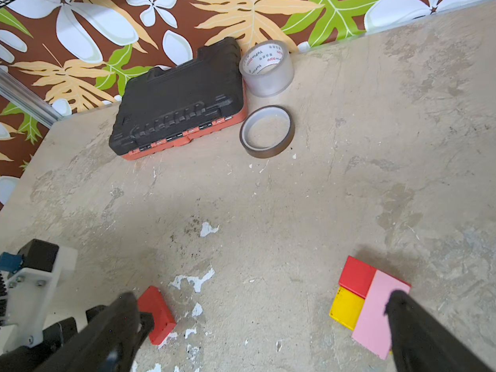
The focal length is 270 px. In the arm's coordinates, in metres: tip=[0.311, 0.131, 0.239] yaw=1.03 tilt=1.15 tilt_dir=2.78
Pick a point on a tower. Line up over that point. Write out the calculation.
Tower: pixel (370, 303)
Going straight down, the gripper lands at: (341, 349)
Error right in the image: about 0.036 m
Error up in the image: about 0.029 m
Image right, in the arm's axes = (cos(yaw), sin(yaw)) = (cos(1.03), sin(1.03)) = (0.515, 0.857)
Image up, in the arm's axes = (-sin(yaw), cos(yaw)) = (-0.857, 0.515)
Move = error right * image right + error up * image up = 0.036 * (0.515, 0.857) + 0.029 * (-0.857, 0.515) = (-0.006, 0.046) m
Target = tip + move = (0.311, 0.131) + (-0.006, 0.046) = (0.305, 0.177) m
Length of the move = sqrt((-0.006)^2 + 0.046^2) = 0.046 m
Already lined up (within 0.02 m)? 0.046 >= 0.02, so no
